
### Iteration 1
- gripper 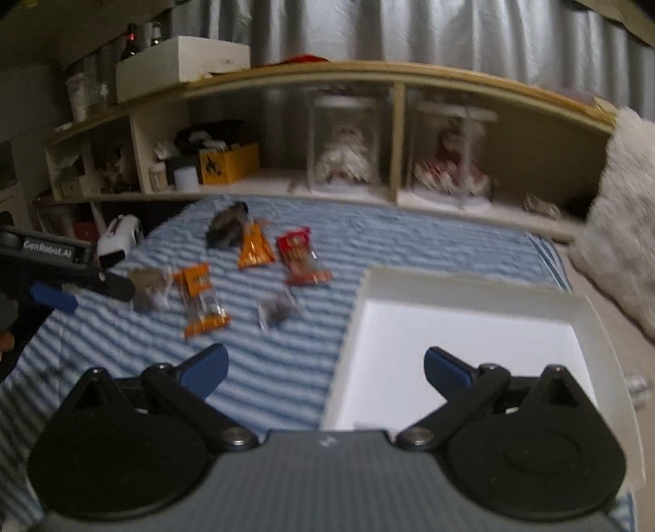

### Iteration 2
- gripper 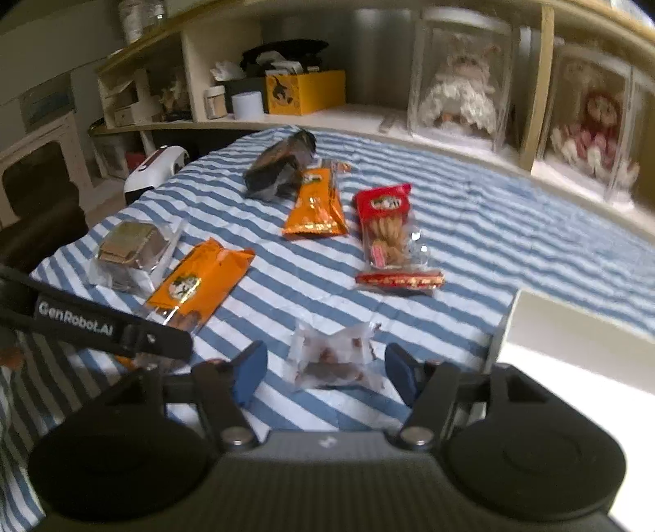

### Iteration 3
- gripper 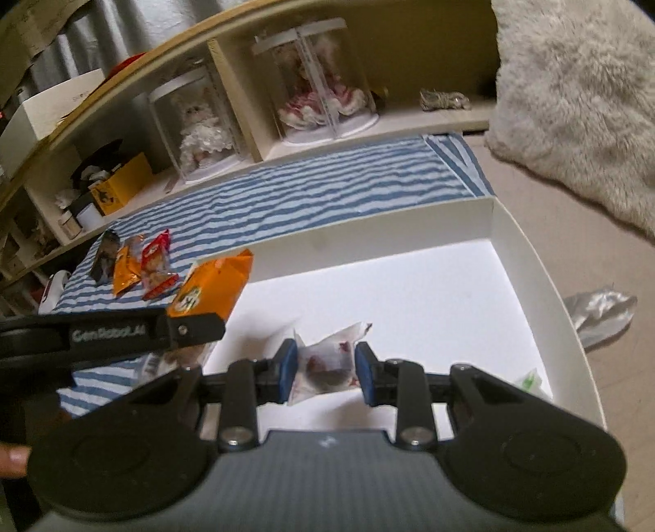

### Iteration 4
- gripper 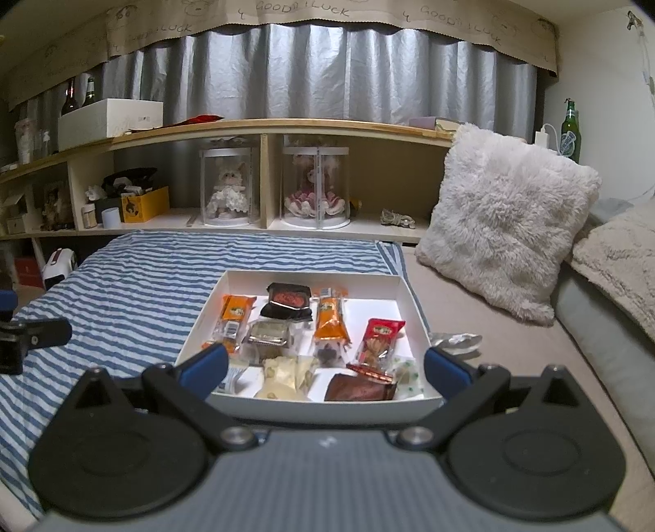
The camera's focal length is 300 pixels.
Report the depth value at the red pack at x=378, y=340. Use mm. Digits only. 429
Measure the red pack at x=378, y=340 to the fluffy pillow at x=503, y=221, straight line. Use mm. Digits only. 363
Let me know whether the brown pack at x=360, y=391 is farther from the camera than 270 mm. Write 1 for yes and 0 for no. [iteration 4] 1
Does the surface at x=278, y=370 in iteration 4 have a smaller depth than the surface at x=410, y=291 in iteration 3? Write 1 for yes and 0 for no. 0
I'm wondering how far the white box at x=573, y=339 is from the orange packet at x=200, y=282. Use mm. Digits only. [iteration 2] 269
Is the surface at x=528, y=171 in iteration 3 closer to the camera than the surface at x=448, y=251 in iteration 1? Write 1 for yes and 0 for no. 1
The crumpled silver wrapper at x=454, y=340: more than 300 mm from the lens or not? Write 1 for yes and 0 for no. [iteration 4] 1
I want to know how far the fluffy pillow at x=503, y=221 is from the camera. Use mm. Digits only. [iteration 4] 533
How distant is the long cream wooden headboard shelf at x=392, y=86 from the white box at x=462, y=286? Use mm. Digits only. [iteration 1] 401
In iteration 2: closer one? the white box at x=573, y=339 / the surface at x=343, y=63 white box at x=573, y=339
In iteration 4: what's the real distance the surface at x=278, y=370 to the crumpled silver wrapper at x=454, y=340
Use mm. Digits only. 301
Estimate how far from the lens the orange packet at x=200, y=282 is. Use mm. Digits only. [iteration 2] 203
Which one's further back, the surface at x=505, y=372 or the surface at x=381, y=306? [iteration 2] surface at x=381, y=306
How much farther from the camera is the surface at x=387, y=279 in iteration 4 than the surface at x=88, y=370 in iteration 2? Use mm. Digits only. 379
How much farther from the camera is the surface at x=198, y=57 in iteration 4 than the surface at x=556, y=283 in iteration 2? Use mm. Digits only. 617
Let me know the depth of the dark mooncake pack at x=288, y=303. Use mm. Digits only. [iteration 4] 493
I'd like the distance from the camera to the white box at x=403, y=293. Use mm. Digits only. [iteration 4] 535
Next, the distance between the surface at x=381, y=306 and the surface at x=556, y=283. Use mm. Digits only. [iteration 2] 171
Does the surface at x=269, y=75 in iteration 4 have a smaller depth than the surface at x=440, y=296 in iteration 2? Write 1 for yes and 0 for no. 0
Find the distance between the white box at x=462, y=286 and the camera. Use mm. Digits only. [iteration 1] 363
